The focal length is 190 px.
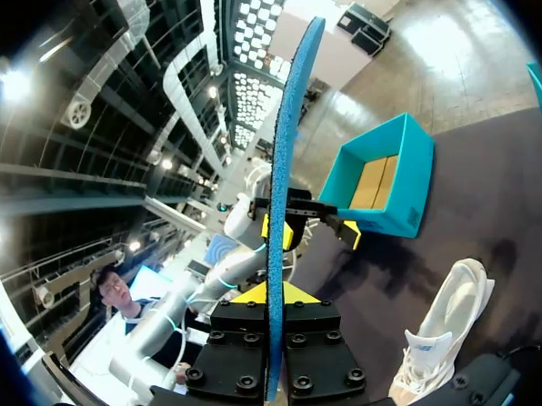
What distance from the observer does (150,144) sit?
5.549m

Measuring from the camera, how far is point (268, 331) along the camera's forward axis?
0.073 metres

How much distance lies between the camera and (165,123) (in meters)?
5.539

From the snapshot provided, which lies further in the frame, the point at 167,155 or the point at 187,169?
the point at 187,169

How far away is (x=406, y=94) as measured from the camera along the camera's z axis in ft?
5.891

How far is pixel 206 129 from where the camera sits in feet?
25.854

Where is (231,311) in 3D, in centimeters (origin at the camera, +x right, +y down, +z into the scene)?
(-1.8, 4.8, 7.4)

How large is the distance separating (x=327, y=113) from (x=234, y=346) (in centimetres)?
627.3

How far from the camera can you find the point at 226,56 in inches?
233.50

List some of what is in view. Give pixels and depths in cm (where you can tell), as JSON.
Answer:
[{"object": "shoe", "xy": [445, 333]}, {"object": "insole", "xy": [286, 153], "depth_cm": 6.8}]

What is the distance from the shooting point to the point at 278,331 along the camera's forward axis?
0.071 meters

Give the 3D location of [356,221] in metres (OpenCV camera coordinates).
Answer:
(0.247, 0.051, 0.511)

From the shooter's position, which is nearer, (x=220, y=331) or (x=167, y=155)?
(x=220, y=331)

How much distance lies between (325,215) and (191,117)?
746.6 cm

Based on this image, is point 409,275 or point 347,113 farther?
point 347,113

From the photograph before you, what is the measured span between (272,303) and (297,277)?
0.839 meters

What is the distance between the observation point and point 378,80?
2.815m

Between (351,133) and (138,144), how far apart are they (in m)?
6.199
